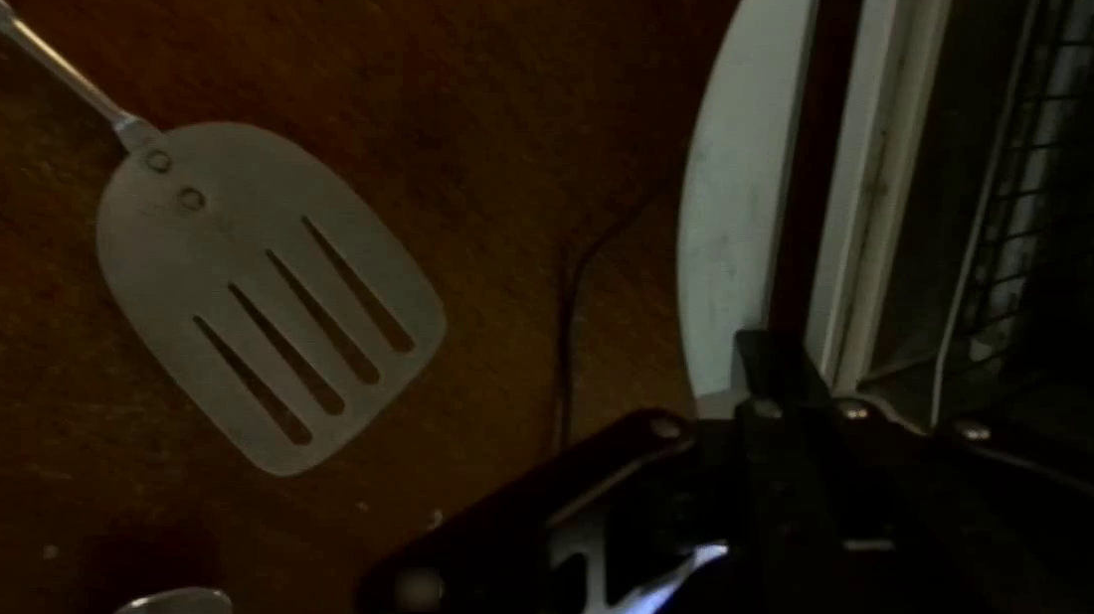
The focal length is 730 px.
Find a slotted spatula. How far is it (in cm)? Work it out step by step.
Position in the image: (217, 249)
Edges: (104, 275), (263, 129)
Span in pixels = √((263 - 104)² + (275 - 129)²) = 216 px
Actual span ≈ 5.4 cm
Distance from the camera = focal length × actual span / span in pixels = 730 × 5.4 / 216 = 18.3 cm
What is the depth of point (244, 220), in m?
0.187
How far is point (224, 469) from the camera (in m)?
0.222
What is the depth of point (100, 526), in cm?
20.7
